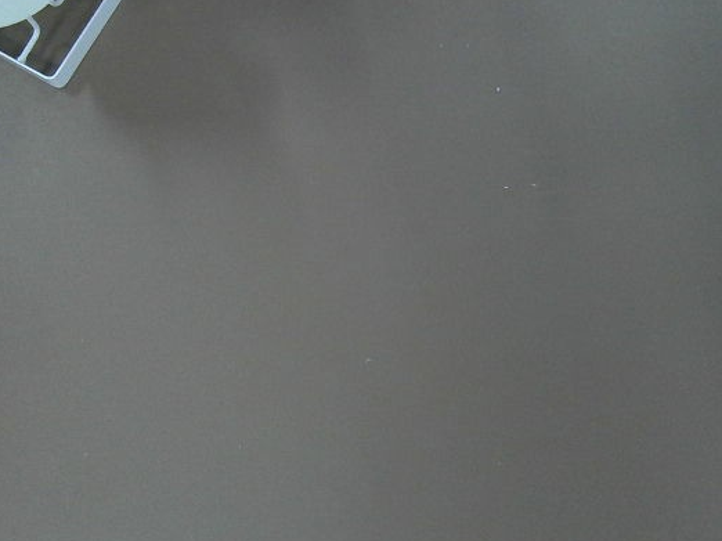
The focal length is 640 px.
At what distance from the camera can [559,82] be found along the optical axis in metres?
0.420

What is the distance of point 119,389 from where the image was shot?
0.393 m

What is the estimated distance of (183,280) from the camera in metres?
0.401

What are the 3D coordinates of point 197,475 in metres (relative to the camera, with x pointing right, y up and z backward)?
(-0.098, -0.123, -0.388)

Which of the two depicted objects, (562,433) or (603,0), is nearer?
(562,433)

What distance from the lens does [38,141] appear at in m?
0.409

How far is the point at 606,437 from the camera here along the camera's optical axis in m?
0.395

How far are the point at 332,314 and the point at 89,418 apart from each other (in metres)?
0.159

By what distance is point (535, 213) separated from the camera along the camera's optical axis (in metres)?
0.410

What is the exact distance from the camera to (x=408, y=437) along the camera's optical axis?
15.45 inches

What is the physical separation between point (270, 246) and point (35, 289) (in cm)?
14.6

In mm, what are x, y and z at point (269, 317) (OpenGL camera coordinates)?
(-57, -29, -399)

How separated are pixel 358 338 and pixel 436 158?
0.411ft

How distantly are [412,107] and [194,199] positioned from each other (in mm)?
152

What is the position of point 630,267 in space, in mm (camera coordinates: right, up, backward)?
(171, 2, -407)

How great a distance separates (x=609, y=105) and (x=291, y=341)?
10.09 inches

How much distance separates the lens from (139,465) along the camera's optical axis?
388 mm

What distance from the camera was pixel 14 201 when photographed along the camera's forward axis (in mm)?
405

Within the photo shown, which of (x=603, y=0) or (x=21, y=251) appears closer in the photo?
(x=21, y=251)

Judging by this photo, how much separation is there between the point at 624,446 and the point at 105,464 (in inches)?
12.38
